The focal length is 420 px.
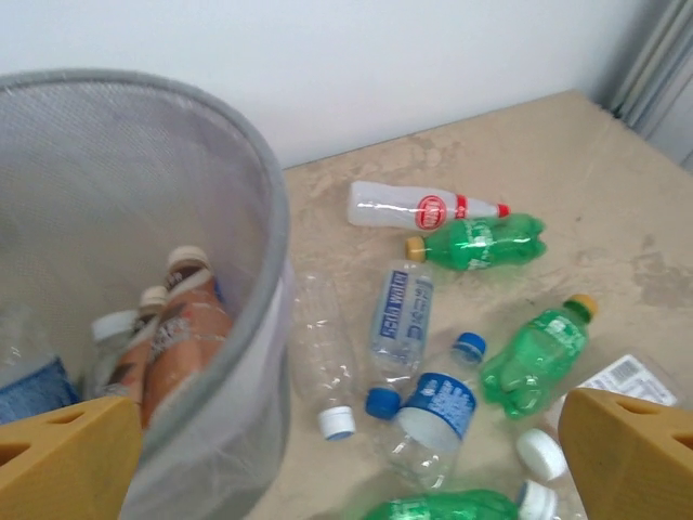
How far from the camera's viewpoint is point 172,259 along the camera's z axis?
0.344 m

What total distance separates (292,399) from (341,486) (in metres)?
0.091

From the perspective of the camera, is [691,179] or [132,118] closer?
[132,118]

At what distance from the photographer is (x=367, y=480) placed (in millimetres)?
375

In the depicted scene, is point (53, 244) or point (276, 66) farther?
point (276, 66)

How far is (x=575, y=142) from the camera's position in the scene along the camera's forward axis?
0.665 metres

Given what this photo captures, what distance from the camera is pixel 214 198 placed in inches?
11.44

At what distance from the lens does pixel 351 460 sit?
385mm

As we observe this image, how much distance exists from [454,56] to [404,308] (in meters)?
0.402

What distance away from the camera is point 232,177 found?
25.8 cm

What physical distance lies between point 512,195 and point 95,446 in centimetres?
60.0

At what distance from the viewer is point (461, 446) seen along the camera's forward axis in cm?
39.3

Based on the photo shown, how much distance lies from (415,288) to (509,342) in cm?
10.5

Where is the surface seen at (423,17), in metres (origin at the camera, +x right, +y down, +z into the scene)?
(0.106, -0.310, 0.543)

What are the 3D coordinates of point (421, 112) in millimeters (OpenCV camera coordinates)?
(125, -228, 663)

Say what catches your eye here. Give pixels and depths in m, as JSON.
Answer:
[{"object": "white cap", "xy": [337, 421], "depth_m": 0.363}, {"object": "blue-labelled bottle", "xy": [34, 392], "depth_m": 0.279}, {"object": "red cap", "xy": [502, 210], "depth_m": 0.534}, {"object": "yellow cap", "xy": [415, 249], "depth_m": 0.480}]

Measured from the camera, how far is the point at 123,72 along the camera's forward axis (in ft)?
0.838
